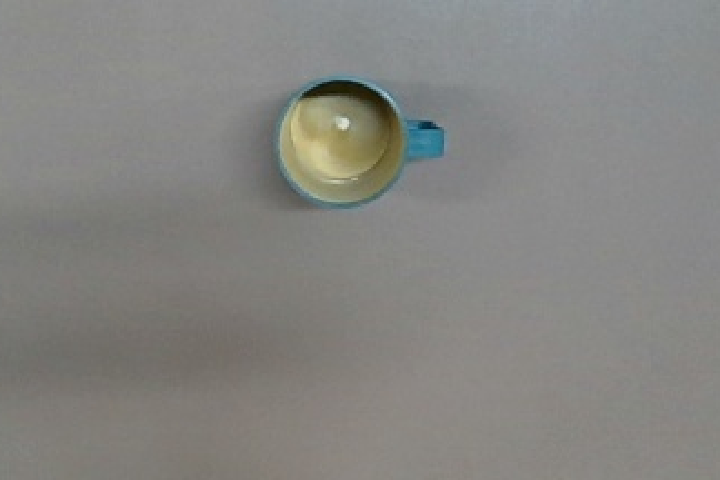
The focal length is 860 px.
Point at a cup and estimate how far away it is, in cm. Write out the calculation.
Pixel: (345, 138)
Edges: (285, 178), (397, 105)
Span in the image = √((397 − 285)² + (178 − 105)²) = 134 px
True span ≈ 9.2 cm
Depth = focal length × true span / span in the image = 860 × 9.2 / 134 = 59.0 cm
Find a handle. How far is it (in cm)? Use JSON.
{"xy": [423, 136], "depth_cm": 59.1}
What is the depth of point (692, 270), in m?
0.632
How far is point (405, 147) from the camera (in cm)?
58.4
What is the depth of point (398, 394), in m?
0.661
